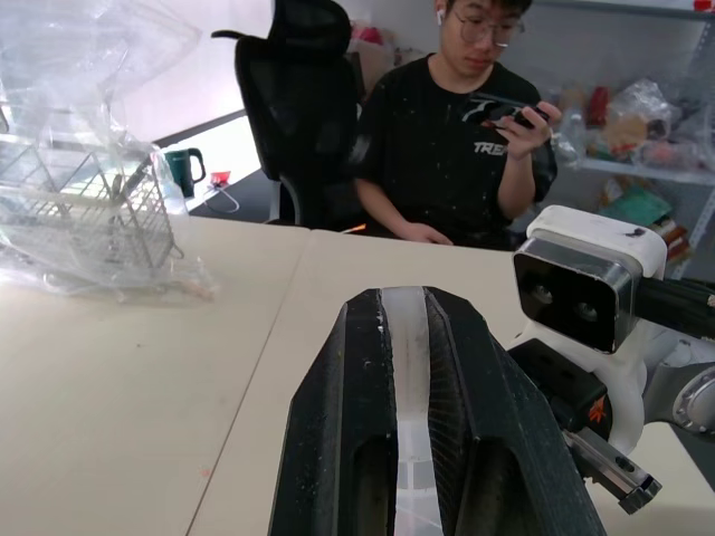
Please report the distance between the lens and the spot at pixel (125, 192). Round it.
16 in, roughly.
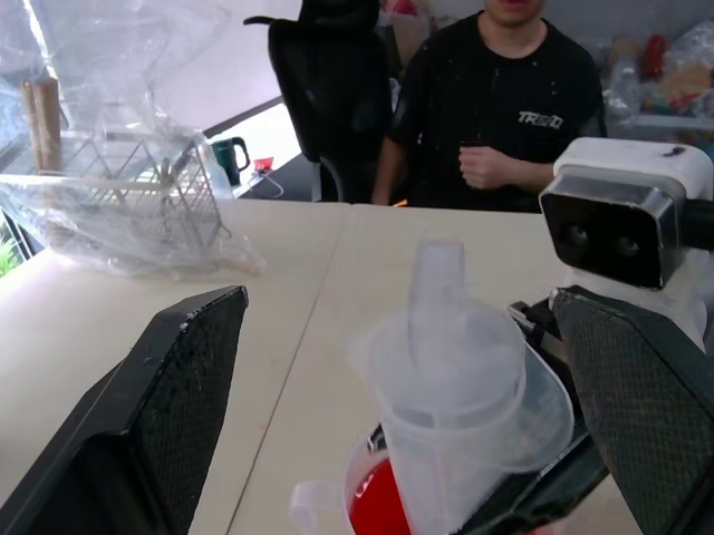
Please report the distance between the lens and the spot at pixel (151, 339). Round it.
3 in, roughly.
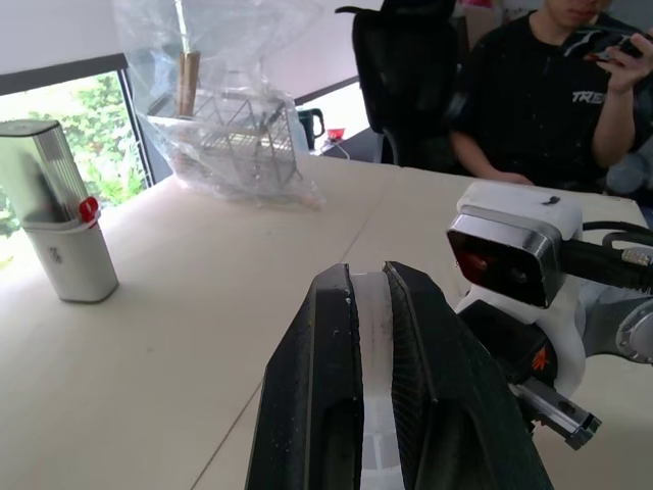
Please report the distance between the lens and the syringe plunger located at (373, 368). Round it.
3 in, roughly.
